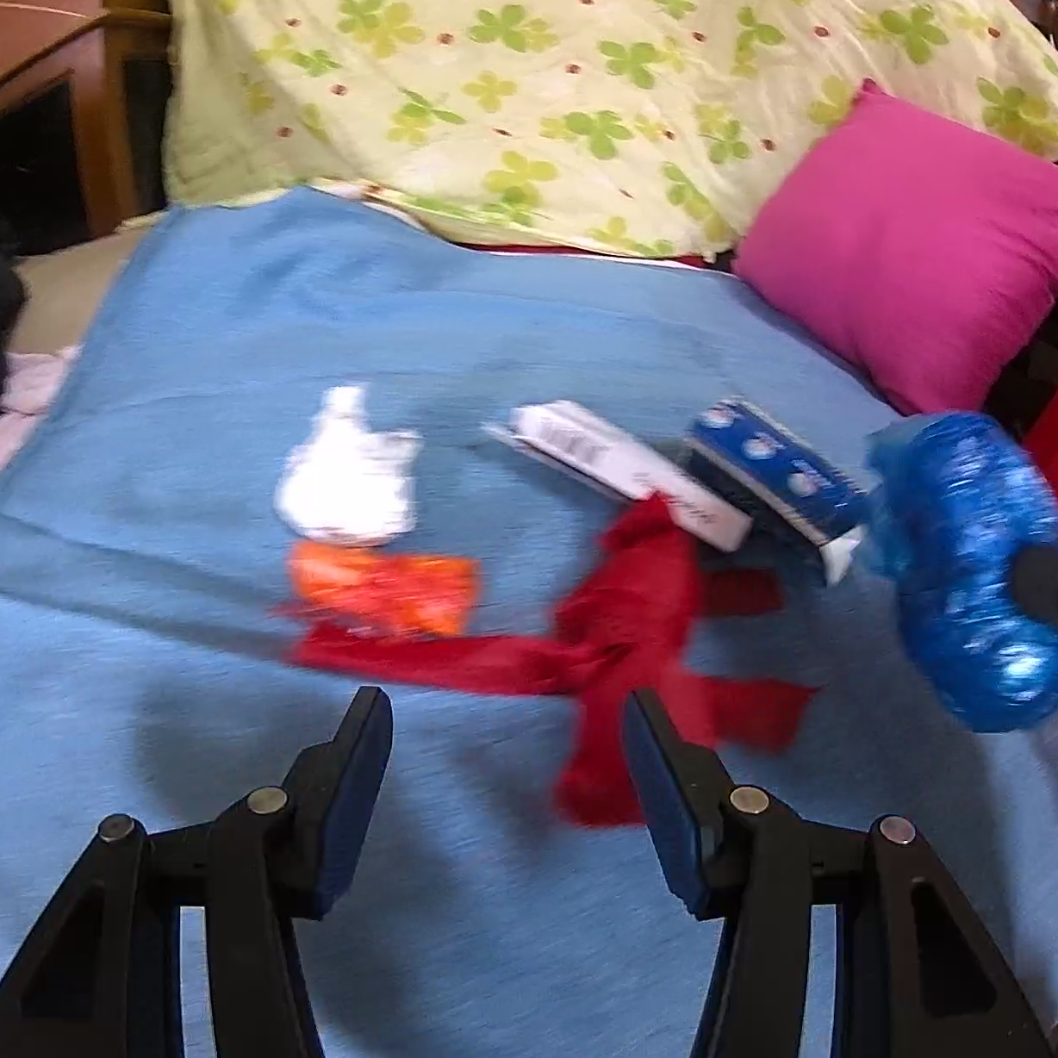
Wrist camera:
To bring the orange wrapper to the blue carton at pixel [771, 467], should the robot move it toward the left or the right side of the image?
right
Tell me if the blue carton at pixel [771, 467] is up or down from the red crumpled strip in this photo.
up
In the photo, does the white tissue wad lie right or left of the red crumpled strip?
left
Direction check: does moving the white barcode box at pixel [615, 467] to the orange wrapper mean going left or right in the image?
left
